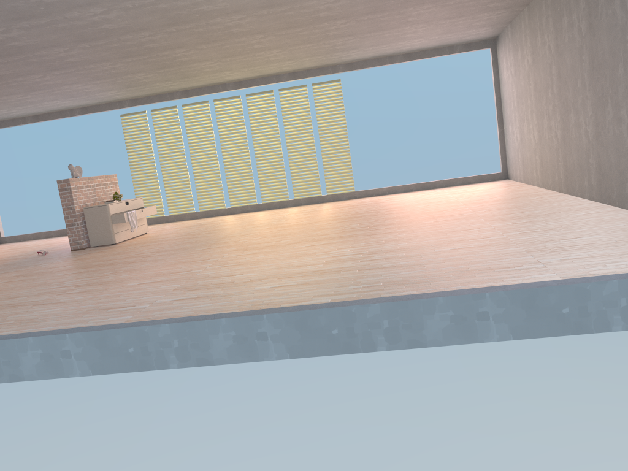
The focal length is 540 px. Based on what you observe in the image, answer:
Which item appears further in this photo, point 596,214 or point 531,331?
point 596,214

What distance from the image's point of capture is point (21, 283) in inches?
223

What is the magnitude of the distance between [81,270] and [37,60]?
8.77 ft

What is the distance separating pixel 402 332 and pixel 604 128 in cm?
387

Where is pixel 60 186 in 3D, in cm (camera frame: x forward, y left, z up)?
(793, 370, 72)

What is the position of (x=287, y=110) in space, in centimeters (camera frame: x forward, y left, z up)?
(1022, 50, 236)

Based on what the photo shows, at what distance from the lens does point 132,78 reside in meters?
8.52

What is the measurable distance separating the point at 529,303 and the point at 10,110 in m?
10.1

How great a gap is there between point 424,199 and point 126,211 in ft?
15.7

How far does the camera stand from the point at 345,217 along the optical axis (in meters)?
7.46

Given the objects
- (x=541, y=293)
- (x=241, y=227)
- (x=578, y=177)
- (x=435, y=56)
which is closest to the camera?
(x=541, y=293)

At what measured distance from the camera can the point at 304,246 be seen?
542 centimetres

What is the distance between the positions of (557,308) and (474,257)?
1417 mm

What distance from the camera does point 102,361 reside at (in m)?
2.80

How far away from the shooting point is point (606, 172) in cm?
530

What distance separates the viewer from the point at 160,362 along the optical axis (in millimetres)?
2758

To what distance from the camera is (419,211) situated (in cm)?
691

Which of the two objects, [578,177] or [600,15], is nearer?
[600,15]

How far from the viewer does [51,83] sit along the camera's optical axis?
8.02 m

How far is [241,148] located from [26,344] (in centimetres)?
794

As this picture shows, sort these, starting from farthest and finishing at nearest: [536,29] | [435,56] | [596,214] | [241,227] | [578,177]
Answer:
[435,56]
[241,227]
[536,29]
[578,177]
[596,214]

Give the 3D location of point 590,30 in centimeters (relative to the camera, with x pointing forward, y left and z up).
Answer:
(528, -269, 199)

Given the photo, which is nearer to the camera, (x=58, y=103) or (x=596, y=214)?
(x=596, y=214)
